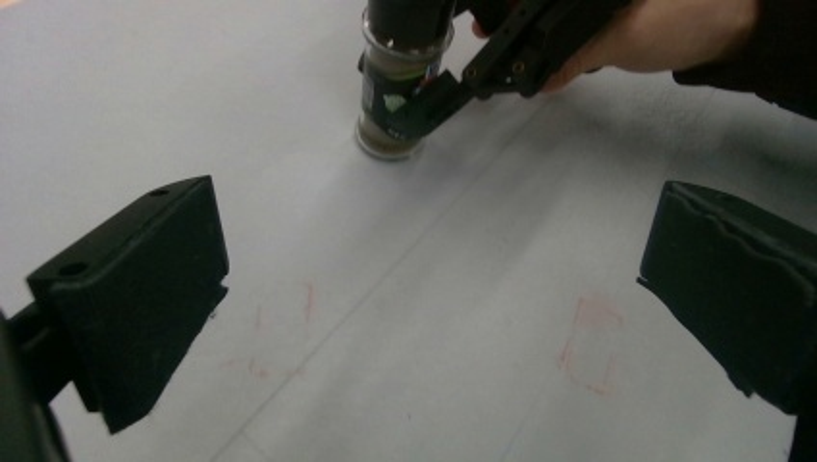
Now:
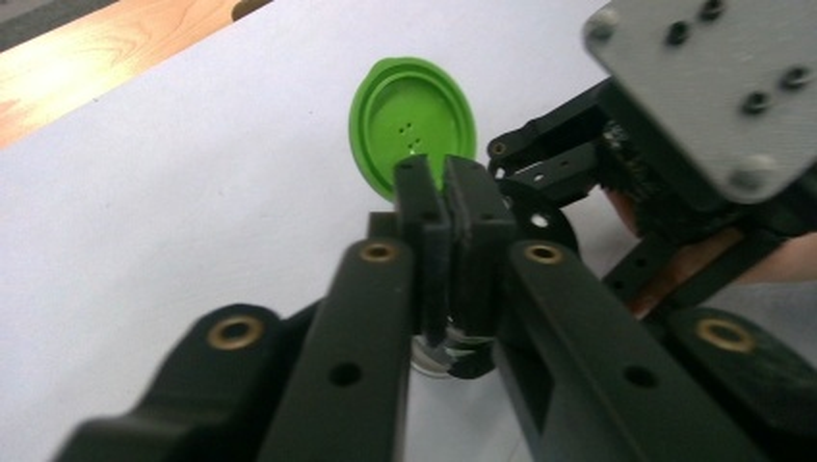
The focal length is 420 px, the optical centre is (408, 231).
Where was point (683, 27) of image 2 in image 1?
out of view
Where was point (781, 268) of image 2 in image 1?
[637, 41]
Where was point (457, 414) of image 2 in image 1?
[400, 189]
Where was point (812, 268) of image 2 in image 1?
[663, 45]
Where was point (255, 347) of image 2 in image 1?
on the gripper
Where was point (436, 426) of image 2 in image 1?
[382, 194]
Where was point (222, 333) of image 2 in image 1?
on the gripper
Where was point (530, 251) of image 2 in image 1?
out of view
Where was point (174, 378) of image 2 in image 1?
on the gripper
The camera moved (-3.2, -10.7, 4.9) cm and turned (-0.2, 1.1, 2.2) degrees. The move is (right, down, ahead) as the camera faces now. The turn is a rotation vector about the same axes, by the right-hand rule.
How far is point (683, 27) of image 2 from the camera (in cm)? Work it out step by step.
In image 1: out of view, so can't triangulate
Depth by eye ~ 8.2 cm
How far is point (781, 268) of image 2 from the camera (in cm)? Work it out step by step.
In image 1: (637, 41)
Lens distortion: small
With the camera's turn undone = (637, 41) rotated by (0.2, -1.1, -2.2) degrees = (620, 33)
Disparity in y = 33 - 268 = -235 px
Pixels from centre = 33 - 231 = -198 px
Depth = (focal length * move down - pixels from centre * move ahead) / disparity = (420 * (-10.7) - (-198) * 4.9) / (-235) = (-4494 - (-970.2)) / (-235) = -3523.8 / (-235) = 15.0 cm
